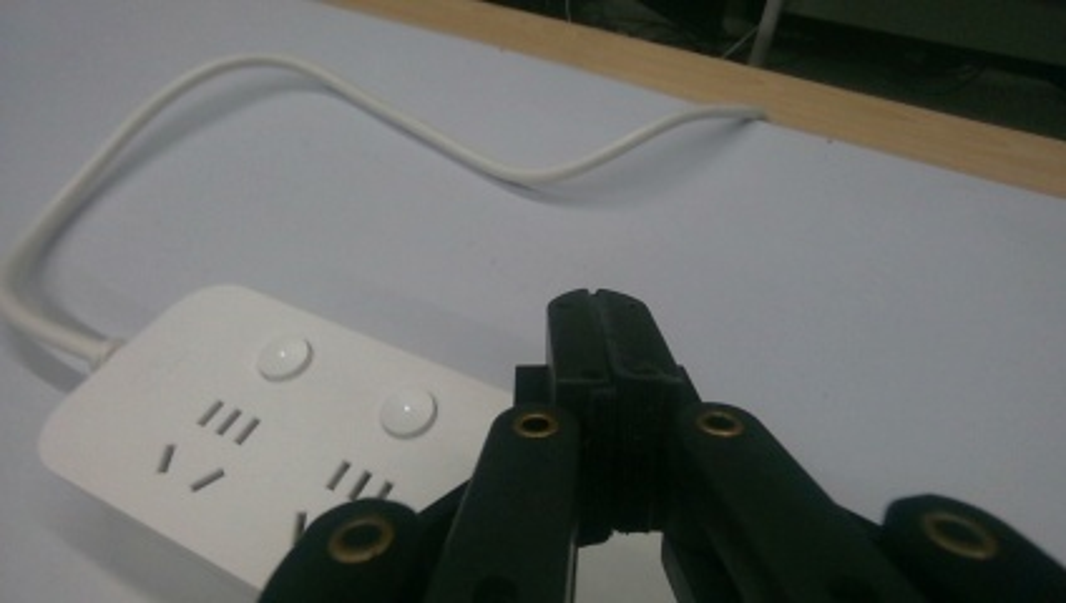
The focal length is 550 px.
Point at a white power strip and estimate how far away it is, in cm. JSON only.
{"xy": [257, 418], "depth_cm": 14.5}
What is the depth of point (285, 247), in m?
0.230
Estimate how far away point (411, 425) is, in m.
0.142
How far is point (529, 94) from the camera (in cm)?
30.6
